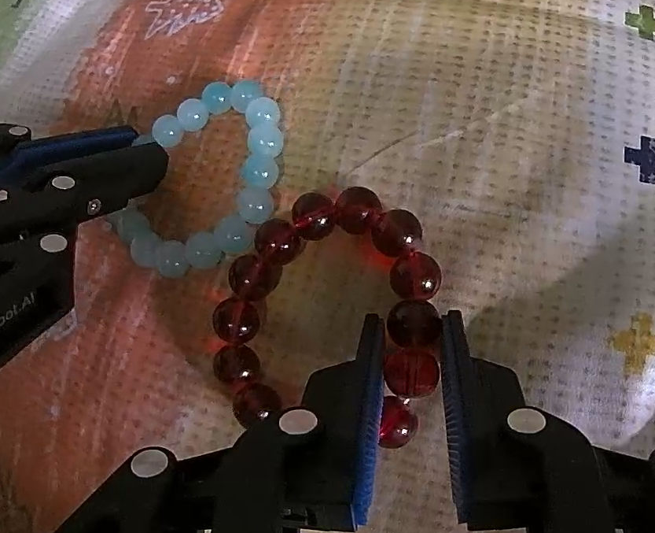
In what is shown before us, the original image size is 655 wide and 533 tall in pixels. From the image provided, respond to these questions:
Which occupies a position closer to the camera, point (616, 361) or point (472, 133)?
point (616, 361)

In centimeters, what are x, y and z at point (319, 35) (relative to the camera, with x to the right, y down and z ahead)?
(-0.5, -8.2, 15.9)

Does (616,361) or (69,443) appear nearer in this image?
(616,361)

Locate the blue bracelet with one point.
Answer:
[257,172]

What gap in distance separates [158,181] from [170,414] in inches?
2.90

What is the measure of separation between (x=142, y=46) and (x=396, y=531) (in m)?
0.200

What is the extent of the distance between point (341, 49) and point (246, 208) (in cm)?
6.4

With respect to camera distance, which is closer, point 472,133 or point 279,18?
point 472,133

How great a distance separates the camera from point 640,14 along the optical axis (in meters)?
0.128

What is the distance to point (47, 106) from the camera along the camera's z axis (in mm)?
186

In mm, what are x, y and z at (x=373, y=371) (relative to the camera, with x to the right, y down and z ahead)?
(9, 21, 96)

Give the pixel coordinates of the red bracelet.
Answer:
(281, 242)

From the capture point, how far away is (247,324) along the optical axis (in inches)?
5.19

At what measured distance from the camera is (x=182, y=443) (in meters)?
0.131

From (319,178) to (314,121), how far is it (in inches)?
0.80

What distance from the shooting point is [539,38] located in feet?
0.444

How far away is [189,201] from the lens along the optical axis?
0.504ft

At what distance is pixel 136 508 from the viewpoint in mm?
64

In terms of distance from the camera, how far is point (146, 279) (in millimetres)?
150
